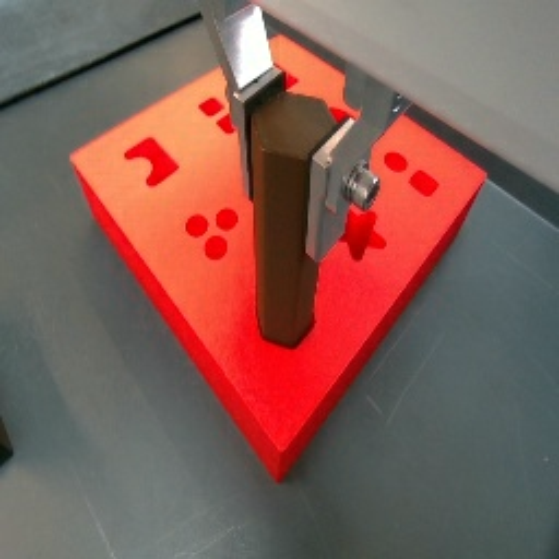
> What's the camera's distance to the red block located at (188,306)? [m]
0.199 meters
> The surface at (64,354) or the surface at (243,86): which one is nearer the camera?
the surface at (243,86)
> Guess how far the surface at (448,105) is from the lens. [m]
0.063 meters
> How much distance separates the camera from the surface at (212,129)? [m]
0.276 meters
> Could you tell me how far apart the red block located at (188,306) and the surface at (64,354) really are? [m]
0.108 meters
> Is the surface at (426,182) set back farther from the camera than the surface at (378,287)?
yes
